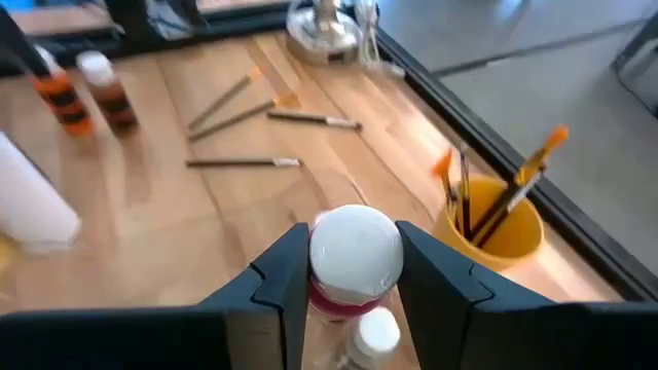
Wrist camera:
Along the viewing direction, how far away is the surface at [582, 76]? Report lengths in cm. 225.0cm
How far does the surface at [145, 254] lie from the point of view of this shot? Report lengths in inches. 13.0in
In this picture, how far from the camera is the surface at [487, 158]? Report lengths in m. 0.455m
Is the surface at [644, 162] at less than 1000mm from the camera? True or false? false
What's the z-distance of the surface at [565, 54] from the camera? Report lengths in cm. 239.6cm
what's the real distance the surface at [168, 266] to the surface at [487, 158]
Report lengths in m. 0.413m
